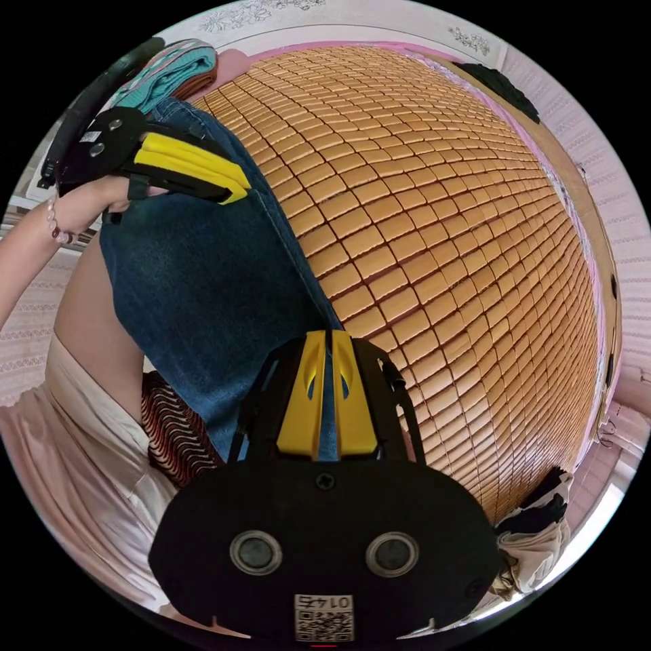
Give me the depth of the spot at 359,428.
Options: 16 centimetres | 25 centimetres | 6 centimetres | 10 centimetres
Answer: 6 centimetres
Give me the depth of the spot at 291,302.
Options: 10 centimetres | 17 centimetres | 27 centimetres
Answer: 17 centimetres
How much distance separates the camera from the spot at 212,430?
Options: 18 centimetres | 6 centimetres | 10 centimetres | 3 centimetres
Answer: 18 centimetres
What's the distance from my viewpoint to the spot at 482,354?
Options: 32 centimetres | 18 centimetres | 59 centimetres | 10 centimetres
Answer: 18 centimetres
